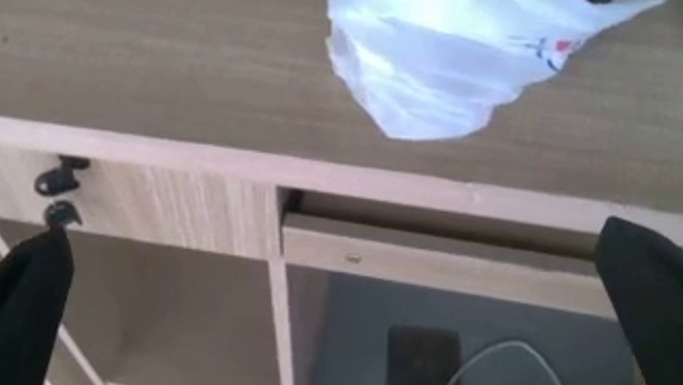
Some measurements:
From where the picture was taken, the spot at x=414, y=281 is about 55.2cm away.
Of the two, the spot at x=422, y=377 and the spot at x=82, y=212, the one nearest the camera is the spot at x=82, y=212.
The distance from the camera to the spot at x=468, y=72 comes out to 39.4cm.
The spot at x=126, y=342 sits 95.7cm from the camera.
The vector from the spot at x=410, y=97 to the spot at x=414, y=281 has a length of 20.6cm.
The distance from the camera to the spot at x=197, y=51 comes out to 47.2cm.
The photo places the spot at x=410, y=97 at a depth of 38.9cm.
